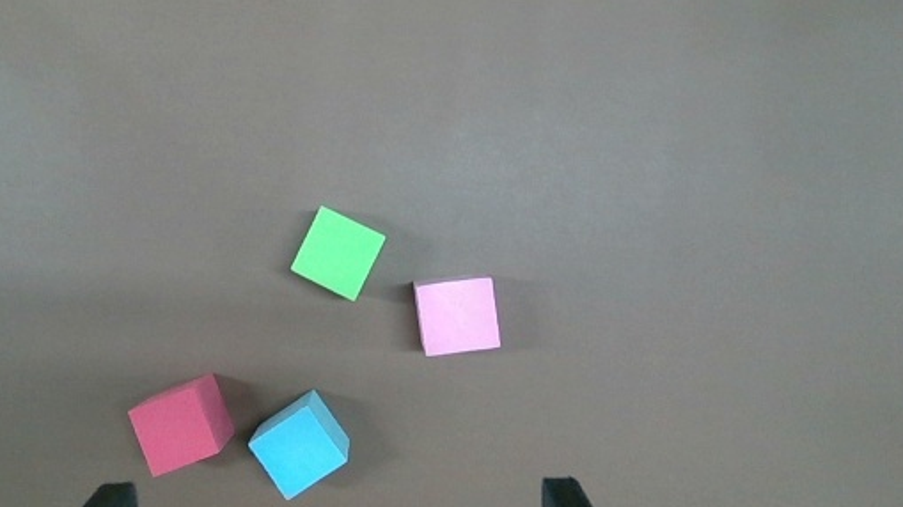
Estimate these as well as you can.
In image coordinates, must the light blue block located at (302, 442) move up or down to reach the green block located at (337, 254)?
up
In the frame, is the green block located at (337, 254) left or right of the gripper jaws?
left
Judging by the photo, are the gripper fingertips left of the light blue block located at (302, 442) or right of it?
right
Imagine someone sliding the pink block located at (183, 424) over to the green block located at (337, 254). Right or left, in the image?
right
